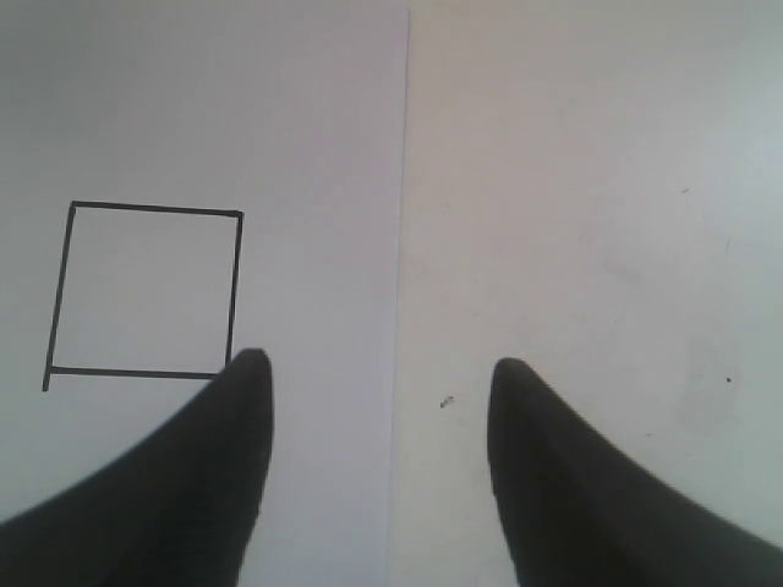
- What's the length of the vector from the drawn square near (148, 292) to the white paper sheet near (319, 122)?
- About 125 mm
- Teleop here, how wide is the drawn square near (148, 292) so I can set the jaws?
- About 88 mm
